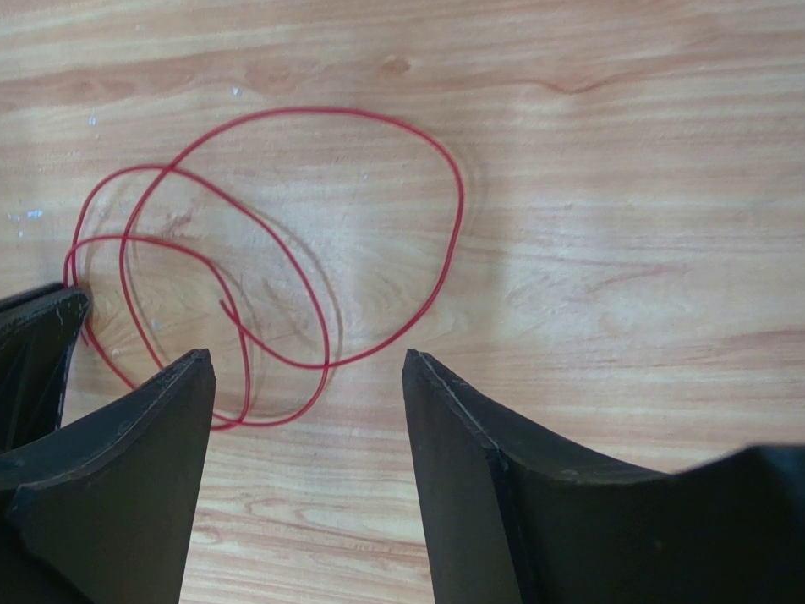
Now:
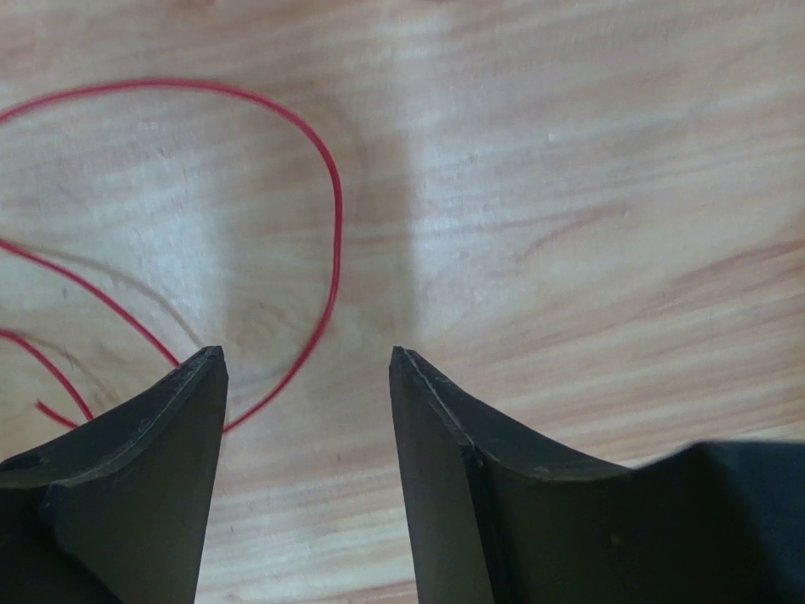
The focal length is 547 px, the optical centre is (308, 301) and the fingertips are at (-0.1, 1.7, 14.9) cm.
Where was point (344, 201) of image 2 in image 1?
[464, 218]
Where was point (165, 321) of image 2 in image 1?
[315, 276]
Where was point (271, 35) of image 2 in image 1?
[441, 96]
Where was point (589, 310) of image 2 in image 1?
[643, 346]
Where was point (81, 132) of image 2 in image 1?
[299, 135]
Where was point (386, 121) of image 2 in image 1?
[507, 167]
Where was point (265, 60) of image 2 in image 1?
[433, 111]
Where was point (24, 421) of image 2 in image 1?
[197, 325]
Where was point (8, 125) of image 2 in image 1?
[255, 122]
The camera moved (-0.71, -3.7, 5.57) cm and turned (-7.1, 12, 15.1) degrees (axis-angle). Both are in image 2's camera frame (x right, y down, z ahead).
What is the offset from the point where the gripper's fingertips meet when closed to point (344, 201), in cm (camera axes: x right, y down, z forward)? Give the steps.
Same point in image 1: (464, 218)
Lens distortion: small
With the camera's turn undone = (464, 218) rotated by (7.1, -12, -15.1) degrees = (314, 128)
Parallax in y = 128 - 201 = -73 px
Pixels from centre = 128 - 301 = -173 px
Depth = (focal length * move down - pixels from centre * move ahead) / parallax = (547 * (-3.7) - (-173) * 5.57) / (-73) = (-2023.9 - (-963.61)) / (-73) = -1060.29 / (-73) = 14.5 cm
Right of the camera = (x - centre x) * depth / focal length = (344 - 308) * 14.5 / 547 = 1.0 cm
Down from the camera = (y - centre y) * depth / focal length = (201 - 301) * 14.5 / 547 = -2.7 cm
From the fingertips = (right, down, depth) - fingertips = (1.0, -2.7, 14.5) - (-0.1, 1.7, 14.9) = (1.1, -4.4, -0.4) cm
Between the fingers? no
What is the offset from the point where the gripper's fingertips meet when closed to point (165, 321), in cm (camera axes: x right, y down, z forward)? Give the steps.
Same point in image 1: (315, 276)
Lens distortion: small
With the camera's turn undone = (315, 276) rotated by (7.1, -12, -15.1) degrees = (183, 221)
Parallax in y = 221 - 321 = -100 px
Pixels from centre = 221 - 301 = -80 px
Depth = (focal length * move down - pixels from centre * move ahead) / parallax = (547 * (-3.7) - (-80) * 5.57) / (-100) = (-2023.9 - (-445.6)) / (-100) = -1578.3 / (-100) = 15.8 cm
Right of the camera = (x - centre x) * depth / focal length = (165 - 308) * 15.8 / 547 = -4.1 cm
Down from the camera = (y - centre y) * depth / focal length = (321 - 301) * 15.8 / 547 = 0.6 cm
From the fingertips = (right, down, depth) - fingertips = (-4.1, 0.6, 15.8) - (-0.1, 1.7, 14.9) = (-4.0, -1.1, 0.9) cm
Between the fingers? maybe
